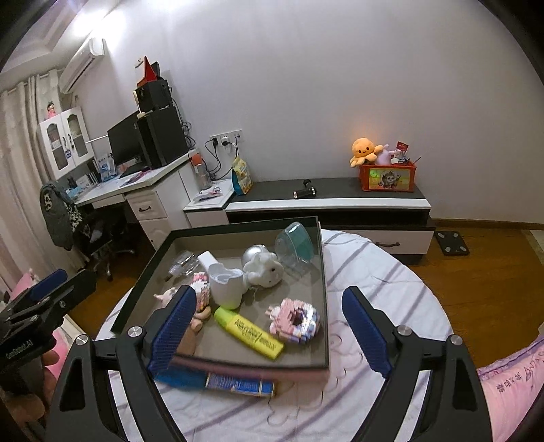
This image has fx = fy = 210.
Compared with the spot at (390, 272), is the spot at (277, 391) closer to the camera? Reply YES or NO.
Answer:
YES
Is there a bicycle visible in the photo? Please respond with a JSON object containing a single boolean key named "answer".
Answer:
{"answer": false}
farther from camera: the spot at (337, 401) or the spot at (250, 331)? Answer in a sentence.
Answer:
The spot at (250, 331) is further.
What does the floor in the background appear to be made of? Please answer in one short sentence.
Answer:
The floor appears to be made of wood or a wood-look material.
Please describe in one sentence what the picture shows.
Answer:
The picture shows a two-fingered black gripper facing an open container of assorted items on a patterned white cloth, in a room with a desk, a low white unit and a plush toy in the background.
